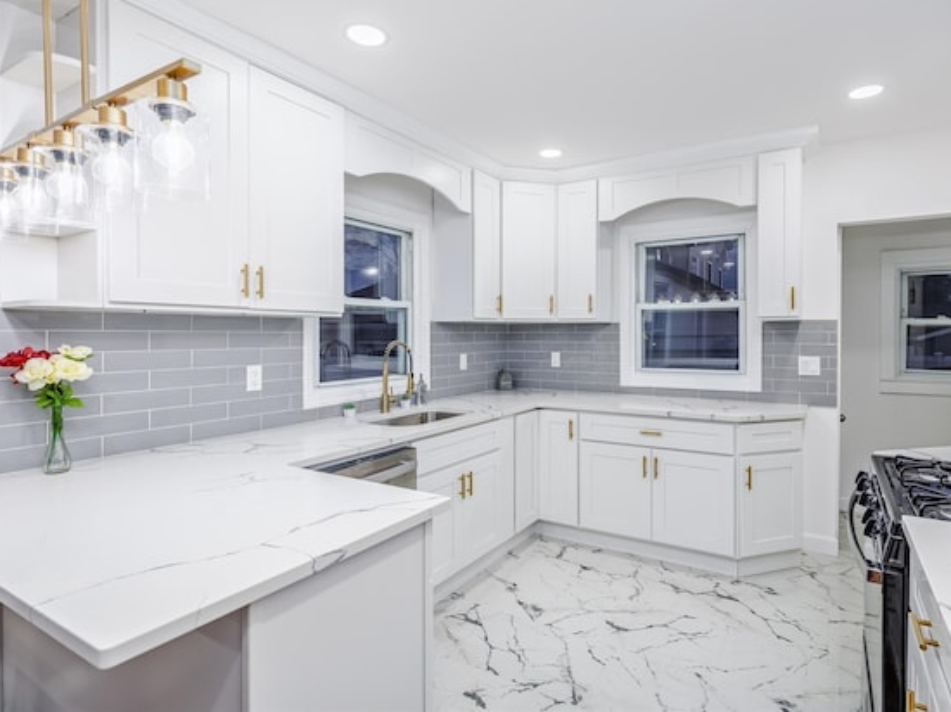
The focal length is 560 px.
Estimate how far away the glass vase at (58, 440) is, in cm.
173.7
